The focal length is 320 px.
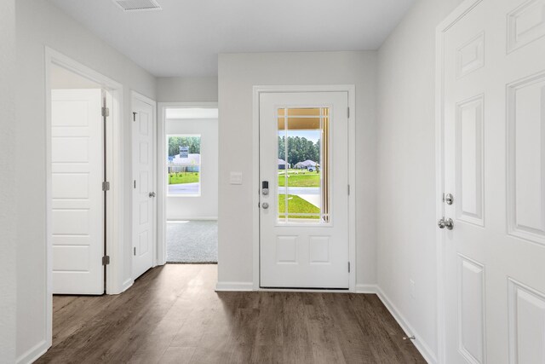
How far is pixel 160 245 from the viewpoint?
14.0ft

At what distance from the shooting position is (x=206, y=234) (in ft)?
20.1

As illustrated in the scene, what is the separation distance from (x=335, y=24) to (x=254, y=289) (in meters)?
2.60

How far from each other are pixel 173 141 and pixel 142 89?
14.1ft

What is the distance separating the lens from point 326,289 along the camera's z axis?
10.8 feet

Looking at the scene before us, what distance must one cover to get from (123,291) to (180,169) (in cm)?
505

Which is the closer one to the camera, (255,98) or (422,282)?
(422,282)

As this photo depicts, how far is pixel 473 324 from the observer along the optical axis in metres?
1.62

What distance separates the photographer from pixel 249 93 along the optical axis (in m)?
3.29

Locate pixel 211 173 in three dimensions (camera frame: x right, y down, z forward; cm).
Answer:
(-151, -21, 796)

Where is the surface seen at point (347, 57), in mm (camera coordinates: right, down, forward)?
(754, -1259, 3256)

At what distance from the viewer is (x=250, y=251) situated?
10.9ft

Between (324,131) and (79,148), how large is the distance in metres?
2.43

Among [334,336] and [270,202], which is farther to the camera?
[270,202]

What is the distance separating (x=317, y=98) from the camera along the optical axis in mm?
3275

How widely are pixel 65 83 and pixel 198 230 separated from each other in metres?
3.95

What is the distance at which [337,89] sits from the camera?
3.26 metres

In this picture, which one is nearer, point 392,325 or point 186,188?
point 392,325

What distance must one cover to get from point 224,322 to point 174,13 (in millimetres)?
2485

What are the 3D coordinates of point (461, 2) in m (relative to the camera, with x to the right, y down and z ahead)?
(1.00, -0.95, 1.70)

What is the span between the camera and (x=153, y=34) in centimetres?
289

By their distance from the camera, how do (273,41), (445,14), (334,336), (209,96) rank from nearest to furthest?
(445,14), (334,336), (273,41), (209,96)

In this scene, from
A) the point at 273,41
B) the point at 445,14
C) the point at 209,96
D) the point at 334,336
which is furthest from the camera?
the point at 209,96
